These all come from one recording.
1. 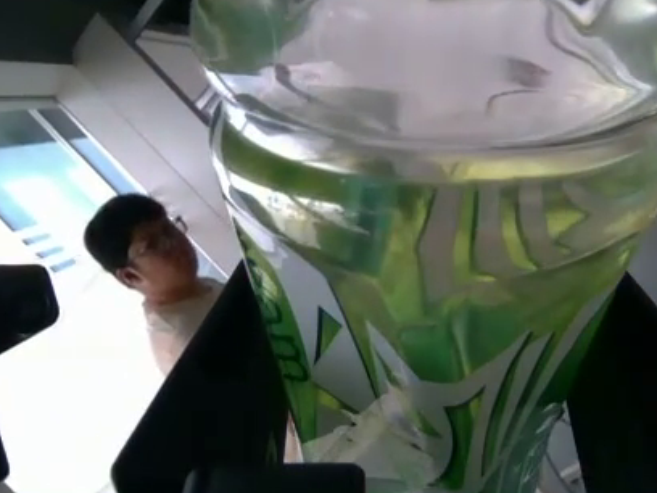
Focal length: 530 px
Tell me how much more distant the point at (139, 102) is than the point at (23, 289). Approx. 1.9 metres
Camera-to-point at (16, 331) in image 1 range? Approx. 0.2 metres
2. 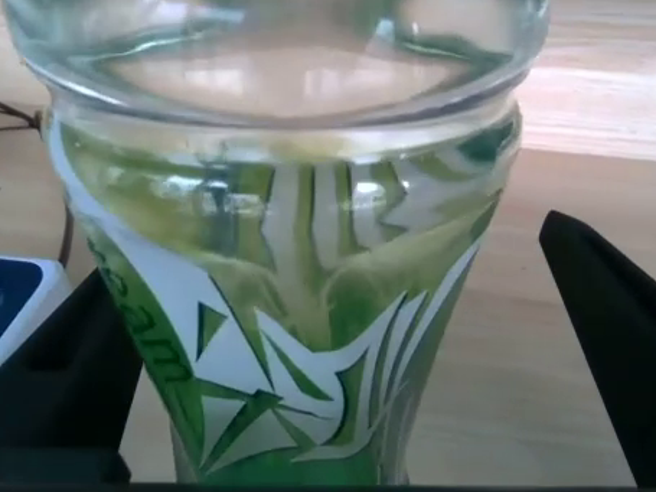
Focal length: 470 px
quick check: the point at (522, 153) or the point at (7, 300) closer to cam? The point at (7, 300)
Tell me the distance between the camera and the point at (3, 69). Approx. 0.5 metres
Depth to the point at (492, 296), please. Approx. 0.3 metres
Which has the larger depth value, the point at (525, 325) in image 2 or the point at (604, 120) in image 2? The point at (604, 120) in image 2
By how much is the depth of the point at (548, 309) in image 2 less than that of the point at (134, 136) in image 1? 1.9 metres
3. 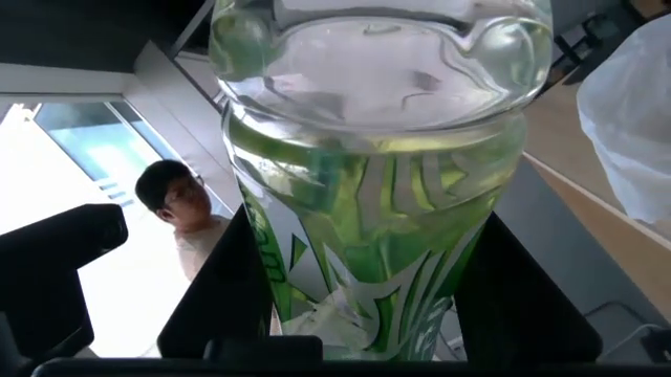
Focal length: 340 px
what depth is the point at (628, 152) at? Approx. 0.3 metres
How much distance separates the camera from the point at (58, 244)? Approx. 0.2 metres
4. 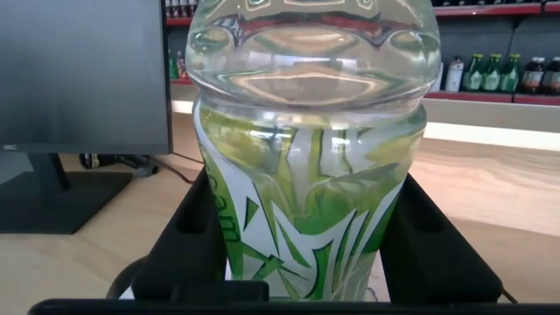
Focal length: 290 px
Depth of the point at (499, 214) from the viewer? Approx. 0.4 metres
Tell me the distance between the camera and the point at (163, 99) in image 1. Approx. 2.0 metres
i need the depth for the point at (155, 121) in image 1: Approx. 2.1 metres
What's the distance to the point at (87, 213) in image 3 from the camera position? Approx. 0.2 metres
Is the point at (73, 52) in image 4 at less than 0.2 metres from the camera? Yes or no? No
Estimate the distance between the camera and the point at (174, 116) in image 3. Approx. 2.0 metres
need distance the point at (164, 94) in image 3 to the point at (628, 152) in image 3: Approx. 2.2 metres
